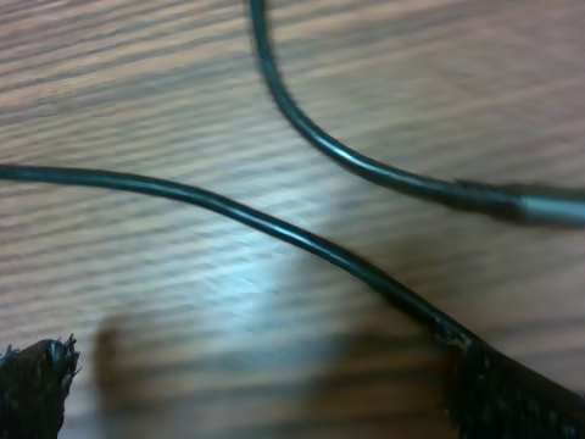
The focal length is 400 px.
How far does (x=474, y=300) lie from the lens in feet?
0.335

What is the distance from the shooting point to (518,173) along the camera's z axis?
0.344 feet

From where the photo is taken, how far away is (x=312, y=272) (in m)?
0.106

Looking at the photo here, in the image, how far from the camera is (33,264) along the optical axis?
0.367 feet

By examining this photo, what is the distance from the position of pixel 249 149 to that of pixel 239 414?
7.1 centimetres

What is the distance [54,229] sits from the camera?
0.113 metres

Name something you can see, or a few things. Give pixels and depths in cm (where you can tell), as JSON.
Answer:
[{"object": "brown wood-grain table", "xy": [65, 73], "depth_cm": 11.8}, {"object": "thin black flexible cord", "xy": [246, 214]}, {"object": "silver-tipped plug", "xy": [577, 210], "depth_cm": 9.5}]

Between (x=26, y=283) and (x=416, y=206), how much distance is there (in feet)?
0.371

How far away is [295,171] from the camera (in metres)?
0.109

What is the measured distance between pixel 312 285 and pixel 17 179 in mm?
95

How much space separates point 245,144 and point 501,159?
0.223 feet

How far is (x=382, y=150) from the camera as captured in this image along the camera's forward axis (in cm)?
10.8

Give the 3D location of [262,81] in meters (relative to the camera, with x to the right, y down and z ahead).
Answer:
(-0.009, -0.040, 0.113)

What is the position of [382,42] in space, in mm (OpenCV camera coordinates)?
(25, -50, 112)

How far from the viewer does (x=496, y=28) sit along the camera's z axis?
0.110m
